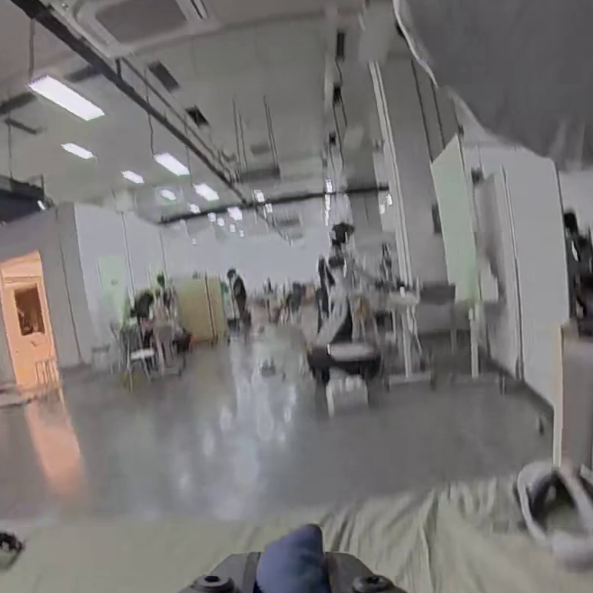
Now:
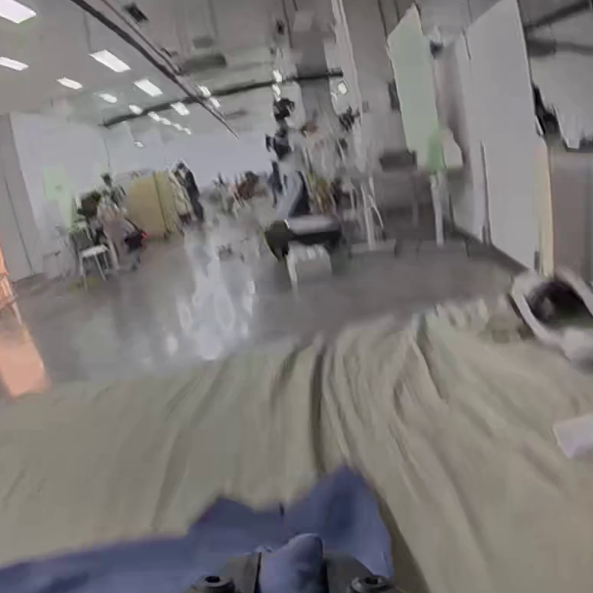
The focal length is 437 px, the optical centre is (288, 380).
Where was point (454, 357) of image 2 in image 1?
[454, 547]
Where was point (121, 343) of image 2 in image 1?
[160, 454]
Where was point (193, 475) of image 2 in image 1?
out of view
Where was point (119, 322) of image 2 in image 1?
[160, 429]
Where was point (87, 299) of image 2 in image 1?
[132, 399]
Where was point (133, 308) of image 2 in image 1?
[175, 416]
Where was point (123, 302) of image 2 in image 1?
[166, 408]
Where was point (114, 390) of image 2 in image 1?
[158, 539]
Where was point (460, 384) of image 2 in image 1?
[453, 580]
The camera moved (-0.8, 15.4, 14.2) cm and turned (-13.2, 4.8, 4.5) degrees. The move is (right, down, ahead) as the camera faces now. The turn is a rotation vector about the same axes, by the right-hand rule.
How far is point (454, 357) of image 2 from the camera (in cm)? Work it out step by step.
Same point in image 1: (454, 547)
Lens distortion: too large to triangulate
Depth ~ 69.1 cm
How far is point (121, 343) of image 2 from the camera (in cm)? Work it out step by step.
Same point in image 1: (160, 454)
Lens distortion: too large to triangulate
Depth ~ 271.2 cm
